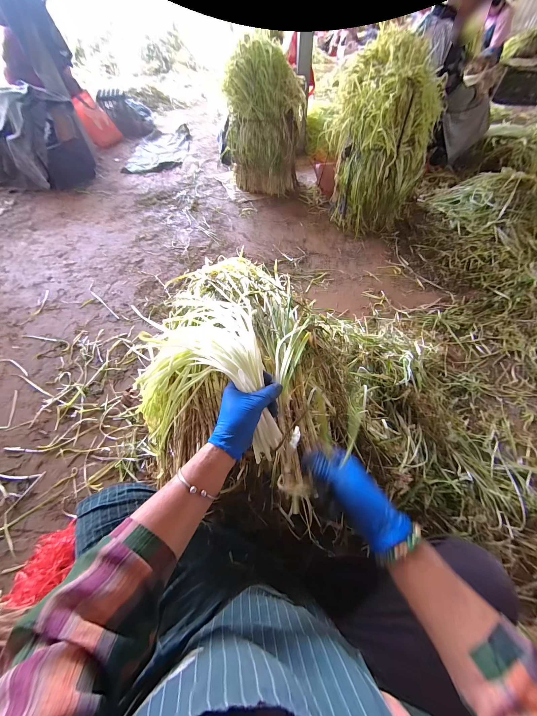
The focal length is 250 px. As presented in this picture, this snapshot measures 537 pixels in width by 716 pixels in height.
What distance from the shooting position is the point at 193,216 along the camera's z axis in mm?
1592

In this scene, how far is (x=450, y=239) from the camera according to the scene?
1.38 meters

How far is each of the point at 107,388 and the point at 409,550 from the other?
1.01 metres

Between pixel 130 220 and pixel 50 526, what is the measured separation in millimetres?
1642

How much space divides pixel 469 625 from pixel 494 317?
1.23m

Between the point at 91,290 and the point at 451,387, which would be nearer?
the point at 451,387

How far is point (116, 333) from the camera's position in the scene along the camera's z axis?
1.09m

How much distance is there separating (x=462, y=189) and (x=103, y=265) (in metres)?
2.11

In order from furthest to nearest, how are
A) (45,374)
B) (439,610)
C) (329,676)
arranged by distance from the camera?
(45,374) > (439,610) > (329,676)

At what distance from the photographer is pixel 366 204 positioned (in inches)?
50.65

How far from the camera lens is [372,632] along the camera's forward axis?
0.38 metres

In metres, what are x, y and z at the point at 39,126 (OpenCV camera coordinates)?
(-1.496, -1.511, 1.622)

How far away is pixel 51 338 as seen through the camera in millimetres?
1054

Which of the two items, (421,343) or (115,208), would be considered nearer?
(421,343)

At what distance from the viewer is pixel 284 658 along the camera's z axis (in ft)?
0.81

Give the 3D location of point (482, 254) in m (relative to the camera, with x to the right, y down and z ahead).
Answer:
(1.101, -0.529, 1.277)

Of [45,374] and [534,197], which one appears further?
[534,197]

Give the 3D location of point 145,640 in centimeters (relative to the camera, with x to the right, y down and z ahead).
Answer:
(-12.1, 27.8, 24.5)

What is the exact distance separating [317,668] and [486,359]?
1.14m

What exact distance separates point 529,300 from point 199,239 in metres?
1.68

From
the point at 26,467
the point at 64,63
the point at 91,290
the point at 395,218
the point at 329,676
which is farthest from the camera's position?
the point at 64,63

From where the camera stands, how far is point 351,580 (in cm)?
55.0

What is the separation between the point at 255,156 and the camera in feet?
5.05
